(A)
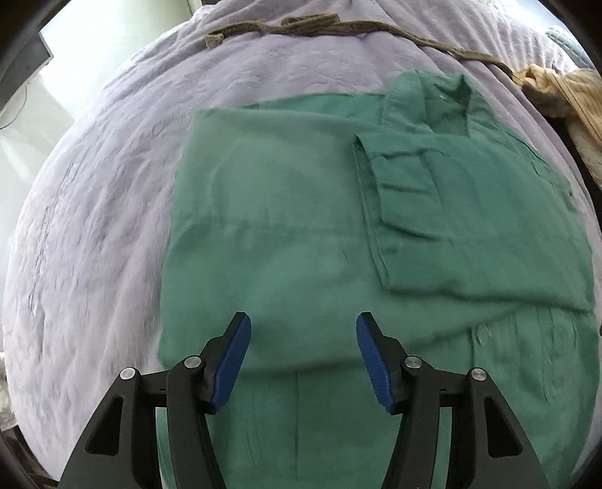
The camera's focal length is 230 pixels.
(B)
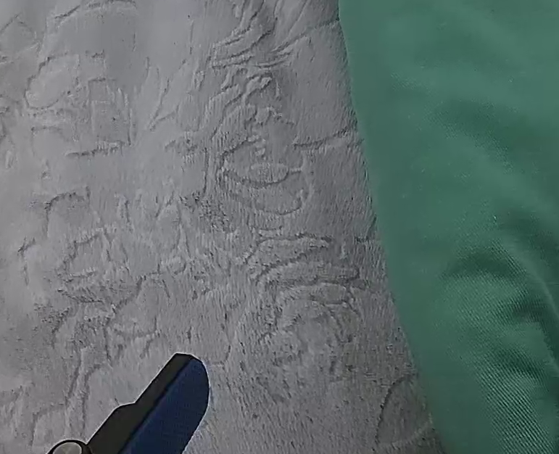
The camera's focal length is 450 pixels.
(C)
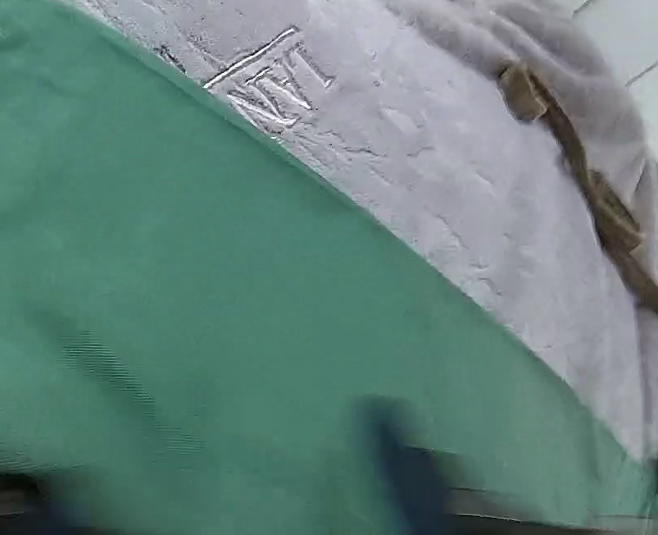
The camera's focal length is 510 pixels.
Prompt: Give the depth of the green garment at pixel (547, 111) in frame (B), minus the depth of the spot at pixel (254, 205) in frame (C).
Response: -5.0 cm

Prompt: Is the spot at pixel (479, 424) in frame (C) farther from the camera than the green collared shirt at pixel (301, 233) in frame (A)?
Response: yes

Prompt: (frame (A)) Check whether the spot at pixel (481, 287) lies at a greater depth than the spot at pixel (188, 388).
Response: yes

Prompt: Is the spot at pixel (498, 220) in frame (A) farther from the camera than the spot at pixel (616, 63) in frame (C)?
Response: no

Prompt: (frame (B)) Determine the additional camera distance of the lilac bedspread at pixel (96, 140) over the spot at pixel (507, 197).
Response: 6.2 cm

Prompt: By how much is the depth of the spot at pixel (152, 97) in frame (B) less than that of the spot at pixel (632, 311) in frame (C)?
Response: 37.5 cm

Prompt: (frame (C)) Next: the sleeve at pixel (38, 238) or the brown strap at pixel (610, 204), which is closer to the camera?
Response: the sleeve

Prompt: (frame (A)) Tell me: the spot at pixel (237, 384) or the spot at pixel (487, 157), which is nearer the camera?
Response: the spot at pixel (237, 384)

